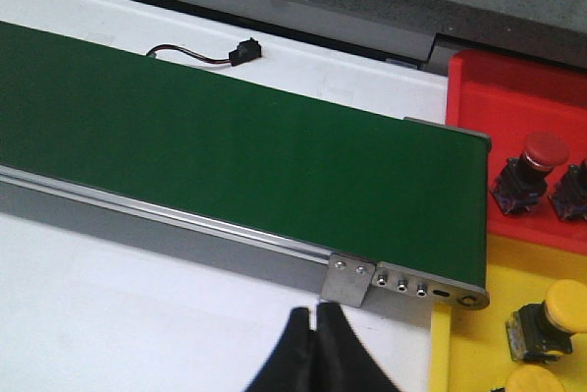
Question: how to center the jaws on the yellow tray at (466, 370)? left or right, up or down, how much
A: 12 centimetres to the left; 17 centimetres up
B: 12 centimetres to the left; 17 centimetres down
C: 12 centimetres to the right; 17 centimetres down
D: 12 centimetres to the right; 17 centimetres up
Answer: C

Question: Quick one: fingertip distance to the silver aluminium side rail at (158, 216)?
A: 47 centimetres
B: 82 centimetres
C: 27 centimetres
Answer: C

Question: Quick one: lateral offset from the jaws to the long green conveyor belt at (227, 163)?
A: 7 centimetres to the left
B: 7 centimetres to the right
Answer: A

Question: Tell me the distance between the camera and the long green conveyor belt at (227, 163).
A: 77 centimetres
B: 38 centimetres
Answer: B

